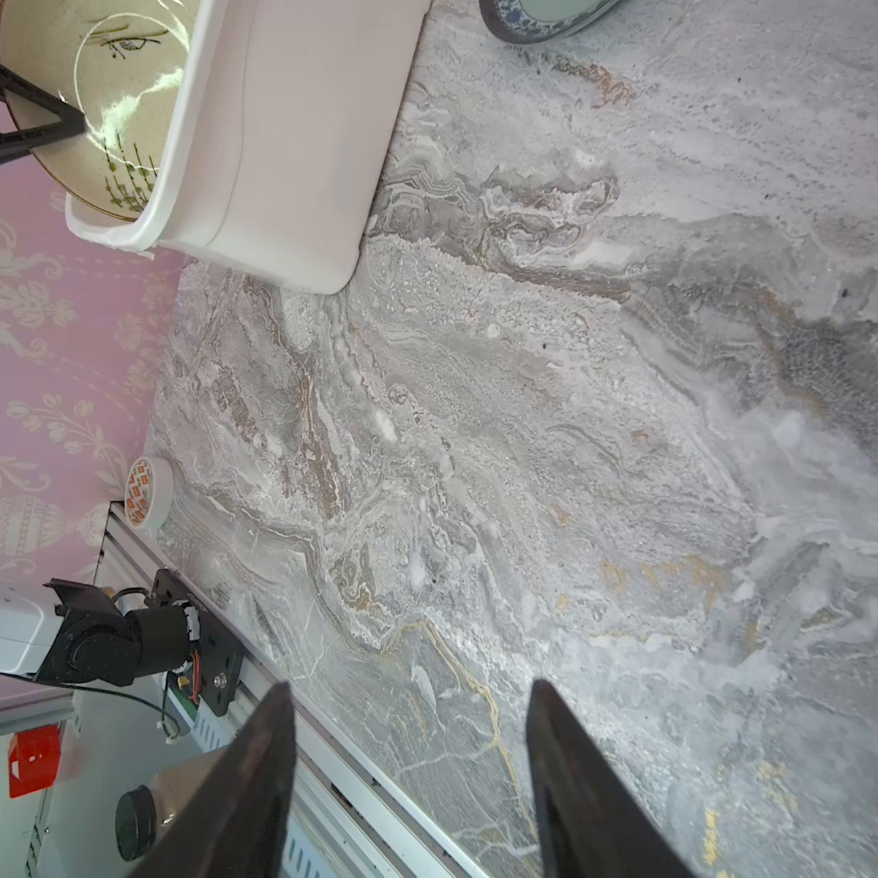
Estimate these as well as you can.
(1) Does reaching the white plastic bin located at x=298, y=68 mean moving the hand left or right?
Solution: Left, that's it.
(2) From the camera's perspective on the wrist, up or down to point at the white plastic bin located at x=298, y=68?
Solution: Up.
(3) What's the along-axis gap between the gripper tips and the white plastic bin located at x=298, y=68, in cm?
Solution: About 35.8 centimeters along the axis.
